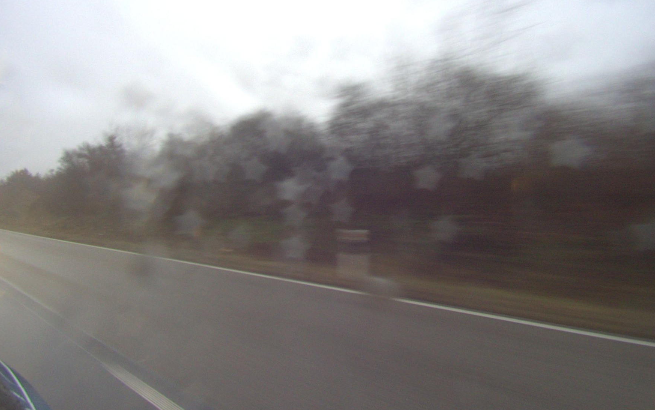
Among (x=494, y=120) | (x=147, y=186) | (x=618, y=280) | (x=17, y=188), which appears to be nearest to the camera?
(x=618, y=280)

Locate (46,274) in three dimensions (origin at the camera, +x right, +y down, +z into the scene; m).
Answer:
(-6.58, 1.57, 8.56)

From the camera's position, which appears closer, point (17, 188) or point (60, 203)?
point (60, 203)

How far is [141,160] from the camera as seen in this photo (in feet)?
80.4

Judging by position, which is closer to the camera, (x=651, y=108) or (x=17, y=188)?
(x=651, y=108)

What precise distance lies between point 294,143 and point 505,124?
25.8ft

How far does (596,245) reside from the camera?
7.60 meters

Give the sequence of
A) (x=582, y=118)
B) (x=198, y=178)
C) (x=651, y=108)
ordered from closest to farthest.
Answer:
(x=651, y=108) → (x=582, y=118) → (x=198, y=178)

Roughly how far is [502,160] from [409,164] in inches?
99.1

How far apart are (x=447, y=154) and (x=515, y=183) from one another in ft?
6.22

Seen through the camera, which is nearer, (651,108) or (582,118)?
(651,108)

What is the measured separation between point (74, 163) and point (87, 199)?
4.44 meters

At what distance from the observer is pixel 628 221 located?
7788mm

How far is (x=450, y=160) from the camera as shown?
1086 centimetres

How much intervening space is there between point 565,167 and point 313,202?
7.71 metres

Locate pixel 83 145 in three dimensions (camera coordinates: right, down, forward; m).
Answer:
(-21.46, -5.10, 32.10)

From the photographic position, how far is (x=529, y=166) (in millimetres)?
9321

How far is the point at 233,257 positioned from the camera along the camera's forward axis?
11.5 m

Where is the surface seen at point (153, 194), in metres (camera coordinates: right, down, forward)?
(-10.55, -0.62, 22.31)

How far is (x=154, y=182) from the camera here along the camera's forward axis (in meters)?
22.6

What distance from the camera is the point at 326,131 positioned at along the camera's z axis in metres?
16.3

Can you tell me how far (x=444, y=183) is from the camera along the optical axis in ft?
34.5

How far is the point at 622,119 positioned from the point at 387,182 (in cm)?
600
